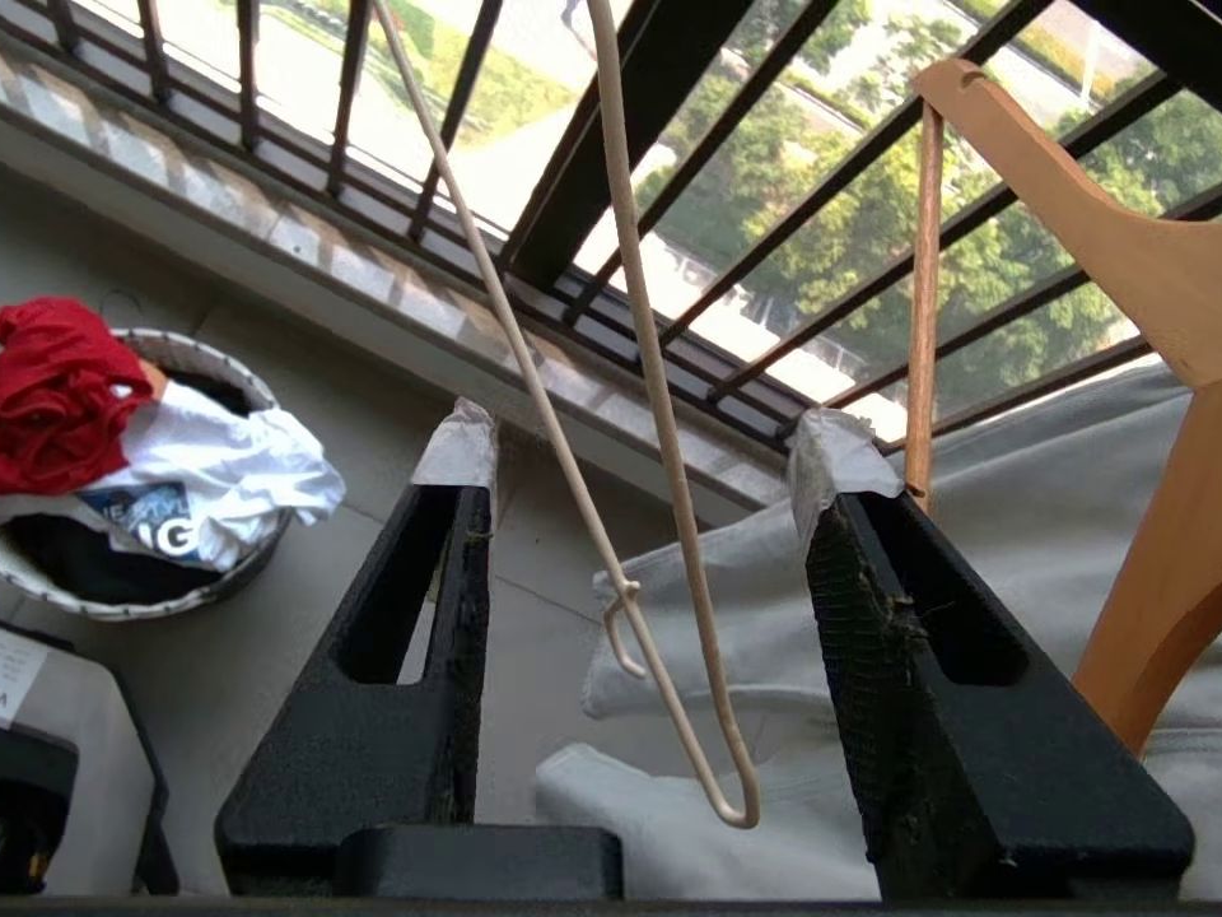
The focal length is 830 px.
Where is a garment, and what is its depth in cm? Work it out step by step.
Position in the image: (49, 387)
Edge pixels: (39, 297), (83, 486)
Size in the image = √((83 − 39)² + (486 − 297)²) = 194 px
True size ≈ 22.3 cm
Distance = focal length × true size / size in the image = 830 × 22.3 / 194 = 95.4 cm
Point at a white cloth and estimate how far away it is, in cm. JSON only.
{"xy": [234, 464], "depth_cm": 100.4}
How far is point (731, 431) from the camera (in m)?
1.322
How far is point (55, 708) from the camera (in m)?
0.967
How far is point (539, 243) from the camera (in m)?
1.140
